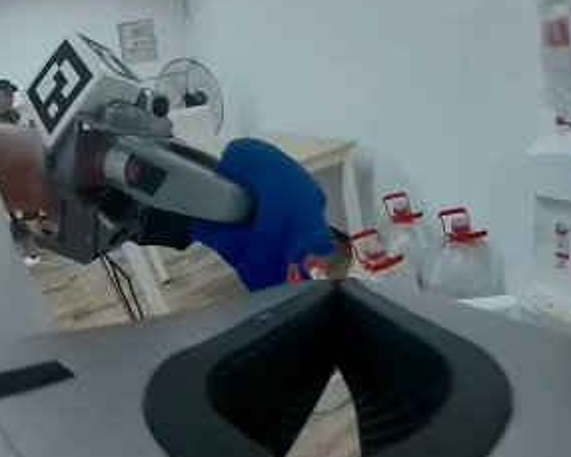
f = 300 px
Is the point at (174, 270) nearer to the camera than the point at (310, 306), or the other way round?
The point at (310, 306) is nearer.
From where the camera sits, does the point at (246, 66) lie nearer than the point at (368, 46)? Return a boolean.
False
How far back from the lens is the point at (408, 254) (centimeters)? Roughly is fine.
Estimated at 110 centimeters.
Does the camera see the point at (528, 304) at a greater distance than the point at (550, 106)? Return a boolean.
True
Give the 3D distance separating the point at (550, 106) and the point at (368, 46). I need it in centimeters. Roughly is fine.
Roughly 86 centimeters in a straight line.
